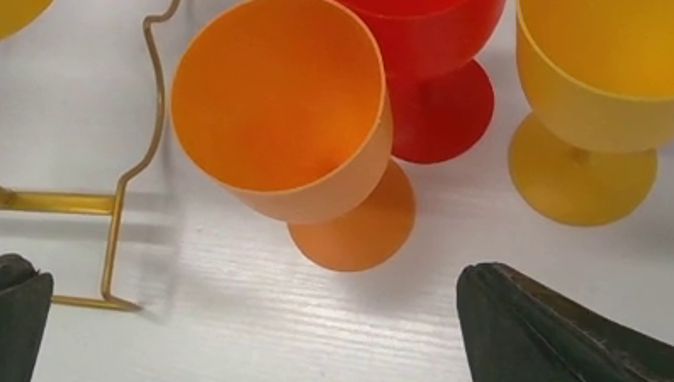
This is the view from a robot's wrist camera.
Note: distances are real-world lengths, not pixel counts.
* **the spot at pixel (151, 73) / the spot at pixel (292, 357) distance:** 21 cm
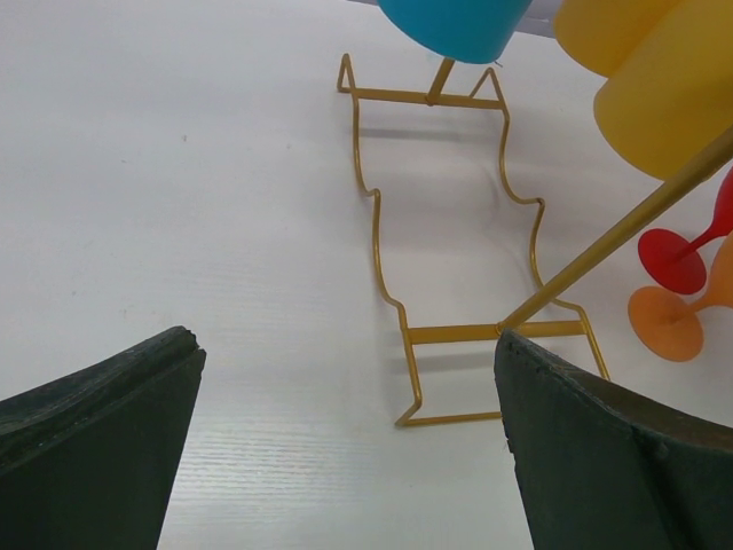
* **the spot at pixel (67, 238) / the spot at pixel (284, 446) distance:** 22 cm
